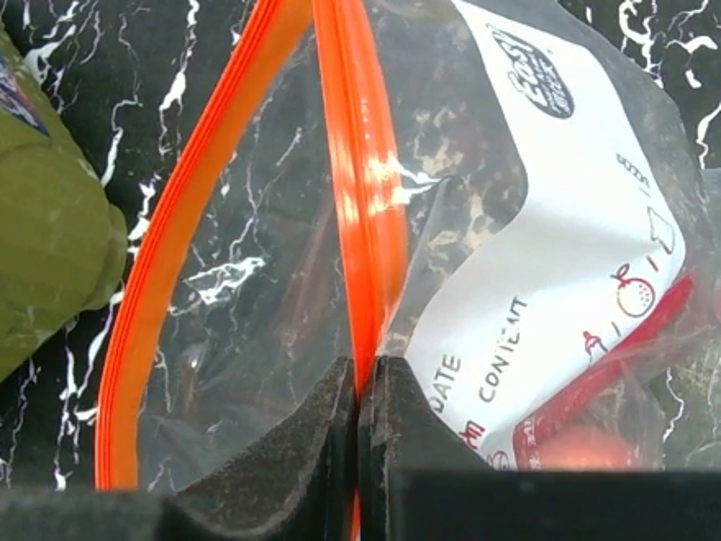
The spot at (340,525) from the spot at (654,30), distance? Answer: Taking depth into account, the spot at (340,525) and the spot at (654,30) are 353 mm apart.
Depth to the spot at (508,351), please. Answer: The spot at (508,351) has a depth from the camera of 152 mm.
Is the spot at (340,525) more in the foreground than the spot at (654,30)? Answer: yes
i need the depth for the spot at (512,125) Answer: The spot at (512,125) has a depth from the camera of 152 mm.
From this vantage point, how far off is the spot at (443,130)? Answer: The camera is separated from the spot at (443,130) by 148 mm.
900 mm: is the spot at (711,105) farther than that from the camera? Answer: no
Distance of the spot at (682,366) from the lens? Answer: In camera coordinates, the spot at (682,366) has a depth of 334 mm.
Can you measure the spot at (682,366) to the spot at (508,351)? Answer: The 3D distance between the spot at (682,366) and the spot at (508,351) comes to 223 mm.
